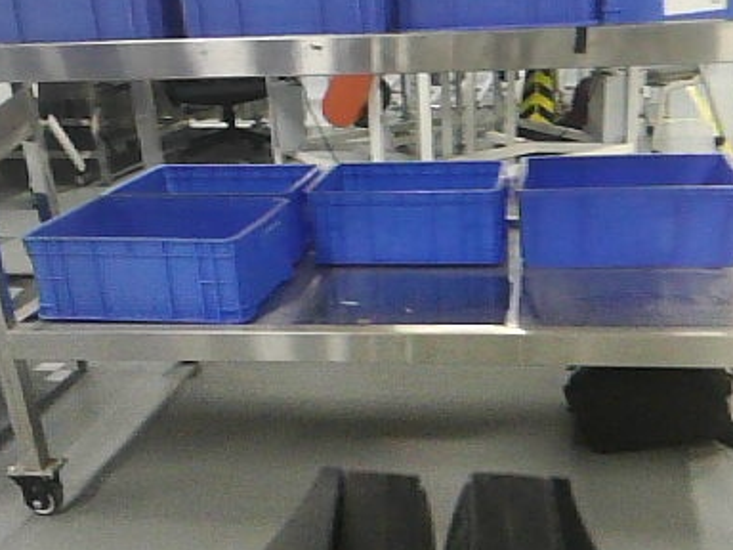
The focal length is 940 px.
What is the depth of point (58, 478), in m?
1.807
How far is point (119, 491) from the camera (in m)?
1.863
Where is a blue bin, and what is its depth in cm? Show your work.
Position in the image: (125, 258)
Edge pixels: (31, 258), (291, 258)
Span in the image = 291 - 31 = 260 px
Physical span: about 47.4 cm
Depth = focal length * physical span / span in the image = 940 * 47.4 / 260 = 171.4 cm
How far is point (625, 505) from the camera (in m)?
1.755
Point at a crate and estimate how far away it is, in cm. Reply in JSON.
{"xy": [621, 211], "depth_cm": 185.2}
